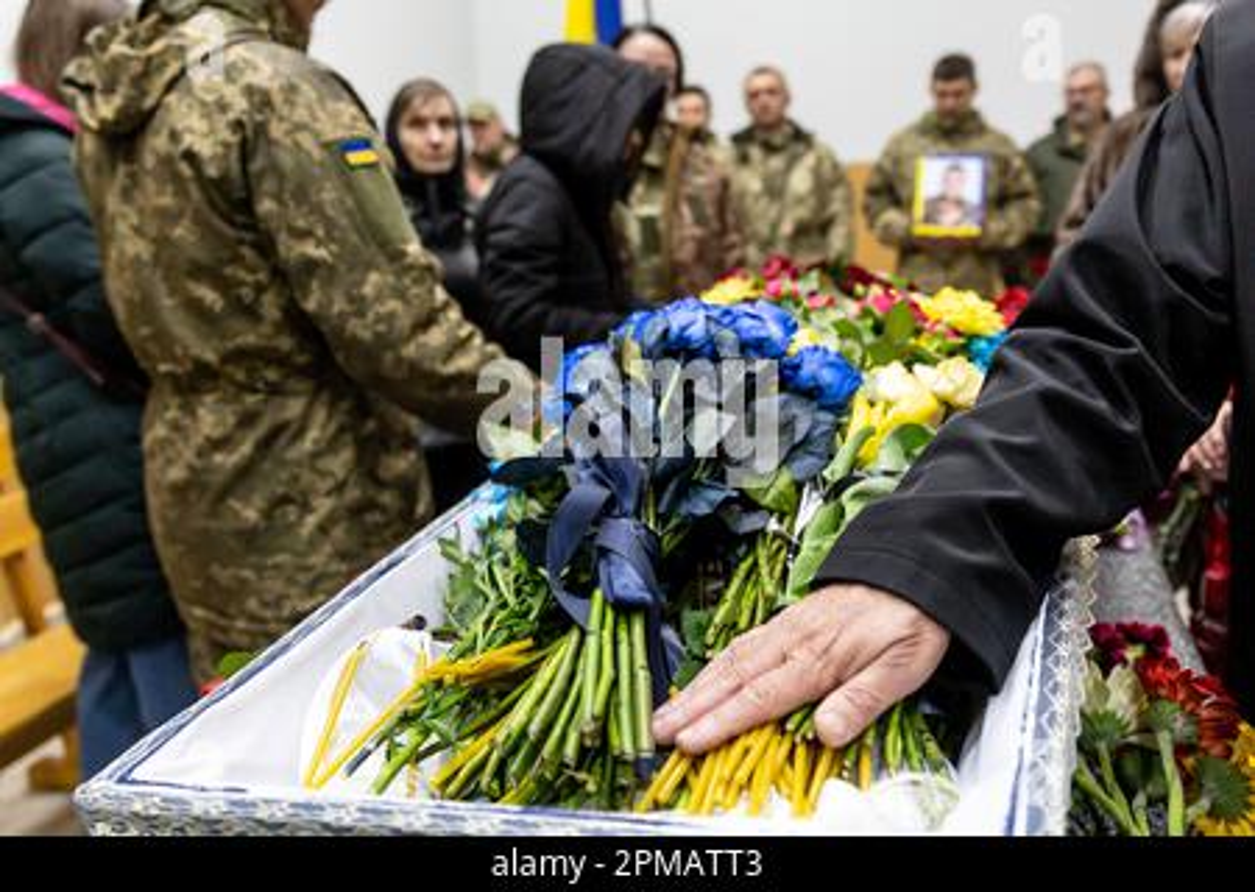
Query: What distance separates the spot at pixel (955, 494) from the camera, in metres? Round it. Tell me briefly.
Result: About 1.5m from the camera.
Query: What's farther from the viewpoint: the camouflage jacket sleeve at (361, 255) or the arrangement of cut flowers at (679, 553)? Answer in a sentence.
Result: The camouflage jacket sleeve lies farther out.
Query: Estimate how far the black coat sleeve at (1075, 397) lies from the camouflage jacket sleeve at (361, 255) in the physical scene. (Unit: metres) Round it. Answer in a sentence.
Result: The distance is about 1.0m.
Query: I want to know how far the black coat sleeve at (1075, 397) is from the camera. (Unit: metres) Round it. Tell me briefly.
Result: Looks like 1.5m.
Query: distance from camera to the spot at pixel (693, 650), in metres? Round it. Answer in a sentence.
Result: I'd say 1.6m.
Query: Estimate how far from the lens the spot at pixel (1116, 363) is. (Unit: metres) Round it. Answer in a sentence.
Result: I'd say 1.5m.
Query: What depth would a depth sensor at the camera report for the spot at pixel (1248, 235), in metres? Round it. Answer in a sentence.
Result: It's 1.5m away.
